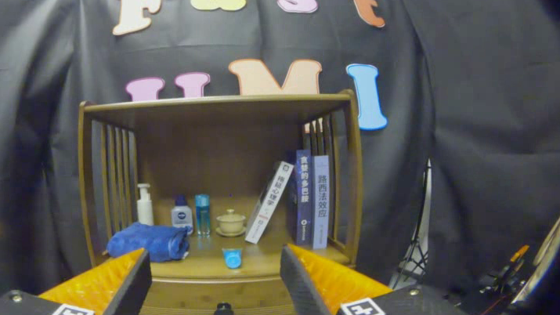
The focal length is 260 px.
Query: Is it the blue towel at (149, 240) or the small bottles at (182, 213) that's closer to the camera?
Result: Looks like the blue towel.
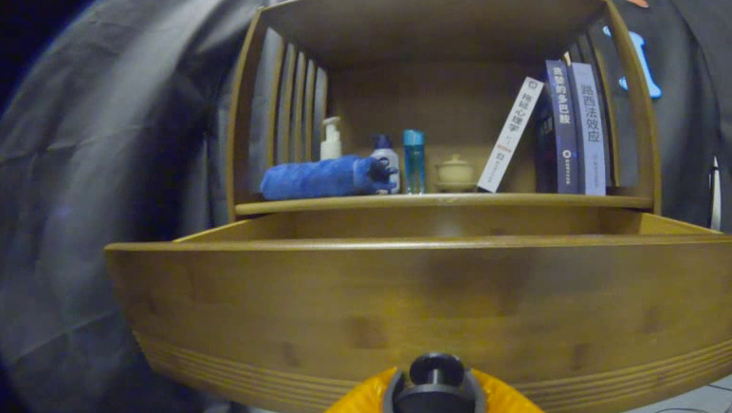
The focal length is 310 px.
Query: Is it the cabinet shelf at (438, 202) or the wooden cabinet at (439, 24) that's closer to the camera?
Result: Looks like the cabinet shelf.
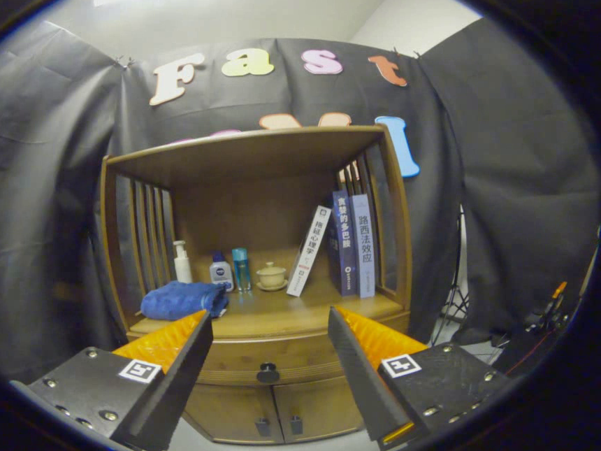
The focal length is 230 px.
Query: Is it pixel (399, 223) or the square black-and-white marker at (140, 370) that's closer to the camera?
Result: Looks like the square black-and-white marker at (140, 370).
